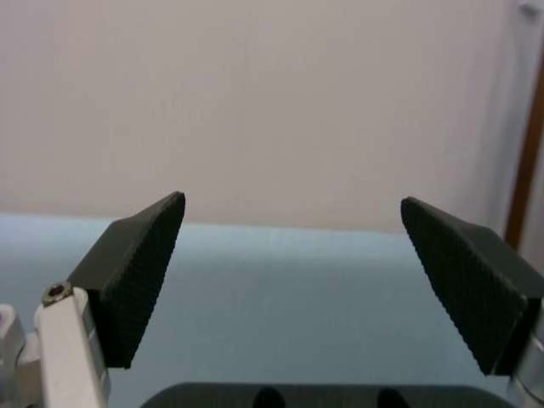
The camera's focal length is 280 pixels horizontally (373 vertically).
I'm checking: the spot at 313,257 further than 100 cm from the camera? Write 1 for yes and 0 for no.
0
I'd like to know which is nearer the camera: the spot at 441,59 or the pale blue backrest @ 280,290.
The pale blue backrest @ 280,290.
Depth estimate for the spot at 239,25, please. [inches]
25.1 in.
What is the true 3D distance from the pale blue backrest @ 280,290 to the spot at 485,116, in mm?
693 mm.
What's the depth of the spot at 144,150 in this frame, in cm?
67.8 cm.
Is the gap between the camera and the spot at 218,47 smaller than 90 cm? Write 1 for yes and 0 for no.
1
